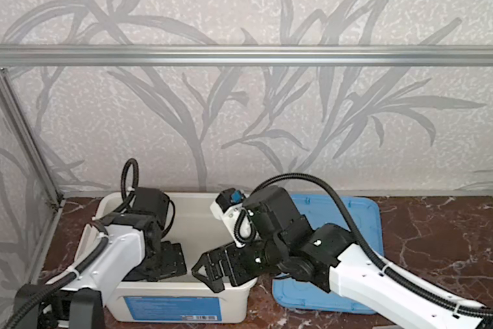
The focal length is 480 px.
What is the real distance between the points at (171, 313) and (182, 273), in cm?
10.0
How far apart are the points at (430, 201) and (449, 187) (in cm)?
9.4
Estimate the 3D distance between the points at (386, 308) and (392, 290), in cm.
2.5
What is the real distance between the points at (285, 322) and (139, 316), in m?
0.301
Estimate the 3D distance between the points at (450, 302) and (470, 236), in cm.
69.8
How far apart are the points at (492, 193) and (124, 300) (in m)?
0.984
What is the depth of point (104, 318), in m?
0.553
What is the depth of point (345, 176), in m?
1.239
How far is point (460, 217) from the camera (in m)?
1.198
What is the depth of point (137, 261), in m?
0.712
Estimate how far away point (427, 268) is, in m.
1.101
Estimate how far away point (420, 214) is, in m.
1.208
